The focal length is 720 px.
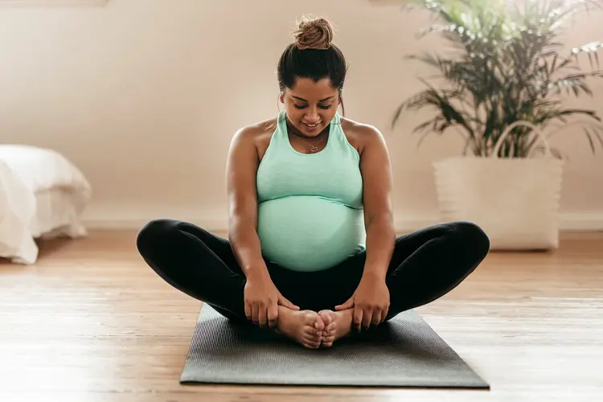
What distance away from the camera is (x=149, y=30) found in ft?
10.8

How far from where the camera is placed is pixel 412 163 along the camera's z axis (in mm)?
3363

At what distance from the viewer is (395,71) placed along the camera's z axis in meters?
3.32

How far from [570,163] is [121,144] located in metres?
2.10

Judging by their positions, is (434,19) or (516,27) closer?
(516,27)

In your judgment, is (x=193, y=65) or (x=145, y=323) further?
(x=193, y=65)

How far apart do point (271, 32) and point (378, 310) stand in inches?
85.8

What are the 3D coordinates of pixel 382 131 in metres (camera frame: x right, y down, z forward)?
(0.38, -0.32, 3.35)

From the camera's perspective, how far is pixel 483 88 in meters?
2.83

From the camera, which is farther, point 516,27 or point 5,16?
point 5,16

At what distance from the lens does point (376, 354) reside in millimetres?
1353

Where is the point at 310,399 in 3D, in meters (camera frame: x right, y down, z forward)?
(0.01, 0.31, 1.12)

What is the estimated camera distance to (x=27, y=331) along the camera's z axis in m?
1.55

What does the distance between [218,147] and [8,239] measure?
1.17 meters

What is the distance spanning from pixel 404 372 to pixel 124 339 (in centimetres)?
60

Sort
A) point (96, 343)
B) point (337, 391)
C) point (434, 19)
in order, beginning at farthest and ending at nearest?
point (434, 19), point (96, 343), point (337, 391)

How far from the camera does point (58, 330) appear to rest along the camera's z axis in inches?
61.4

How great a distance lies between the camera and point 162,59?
331 cm

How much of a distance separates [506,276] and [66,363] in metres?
1.46

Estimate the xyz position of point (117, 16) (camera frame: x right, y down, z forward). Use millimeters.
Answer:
(-837, -841, 3285)

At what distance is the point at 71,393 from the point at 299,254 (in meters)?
0.56

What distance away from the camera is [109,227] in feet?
11.1

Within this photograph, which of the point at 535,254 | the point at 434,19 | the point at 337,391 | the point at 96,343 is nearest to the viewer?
the point at 337,391
